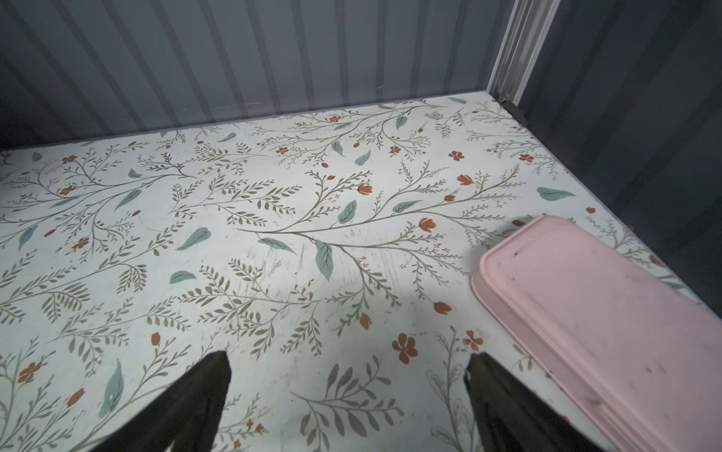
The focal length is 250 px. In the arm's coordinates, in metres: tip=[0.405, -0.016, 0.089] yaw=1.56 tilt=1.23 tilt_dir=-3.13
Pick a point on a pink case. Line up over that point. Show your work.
Pink case: at (605, 324)
Where the gripper would land: (358, 409)
Offset right in the picture ≈ 0.145 m
Offset up in the picture ≈ 0.033 m
Picture right, in the arm's axes = (cos(yaw), sin(yaw)) = (cos(1.56), sin(1.56)) = (0.011, 1.000)
Picture up, in the arm's axes = (-sin(yaw), cos(yaw)) = (-1.000, 0.011)
Move = offset right × picture right + offset up × picture up = 0.145 × (0.011, 1.000) + 0.033 × (-1.000, 0.011) = (-0.031, 0.145) m
Goal = tip + move = (0.405, -0.016) + (-0.031, 0.145) = (0.374, 0.129) m
Length of the move = √((-0.031)² + 0.145²) = 0.148 m
Lined up before the move (within 0.02 m)? 0.148 ≥ 0.02, so no
